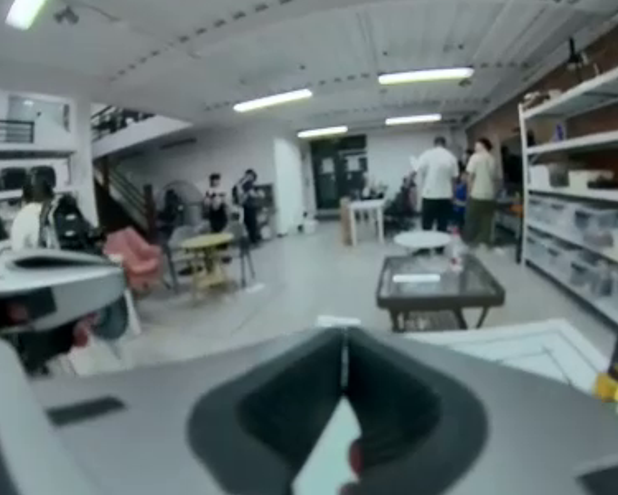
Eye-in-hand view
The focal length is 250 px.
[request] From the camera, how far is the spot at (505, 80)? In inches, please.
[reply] I'd estimate 116.2 inches.
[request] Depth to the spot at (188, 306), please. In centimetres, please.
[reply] Around 285.8 centimetres.
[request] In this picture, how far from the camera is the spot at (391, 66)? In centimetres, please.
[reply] I'd say 302.0 centimetres.
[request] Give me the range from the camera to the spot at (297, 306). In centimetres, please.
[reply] Depth: 266.3 centimetres.
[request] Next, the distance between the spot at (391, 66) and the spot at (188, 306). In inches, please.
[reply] About 170.6 inches, straight-line.
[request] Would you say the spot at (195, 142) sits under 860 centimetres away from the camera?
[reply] Yep.
